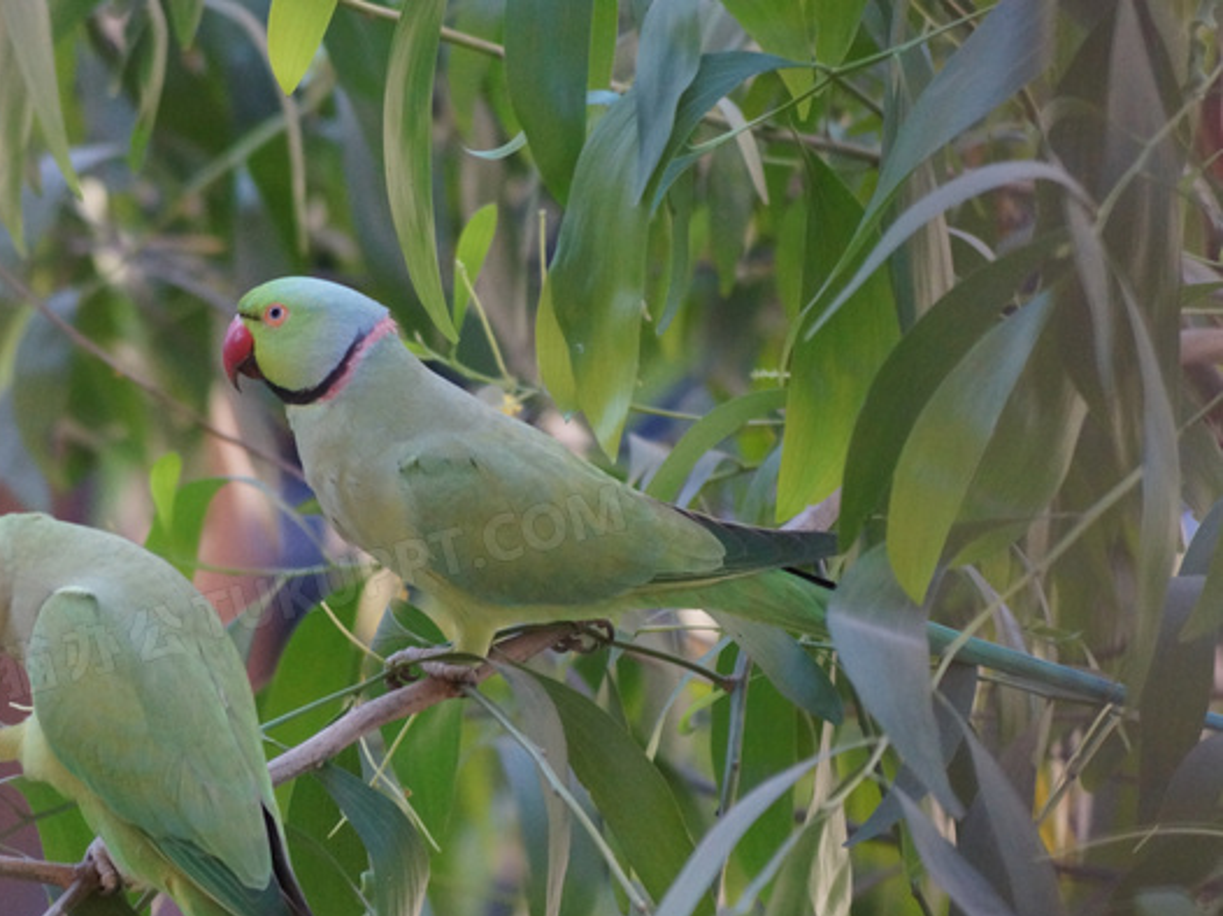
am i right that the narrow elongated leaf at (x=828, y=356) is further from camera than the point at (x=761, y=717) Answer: No.
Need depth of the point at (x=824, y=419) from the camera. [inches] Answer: Around 30.7 in.
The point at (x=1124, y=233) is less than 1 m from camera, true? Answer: Yes.
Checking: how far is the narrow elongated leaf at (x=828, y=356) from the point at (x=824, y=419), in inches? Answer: Around 0.9 in.
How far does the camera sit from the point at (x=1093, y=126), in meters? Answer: It's about 0.705 m away.
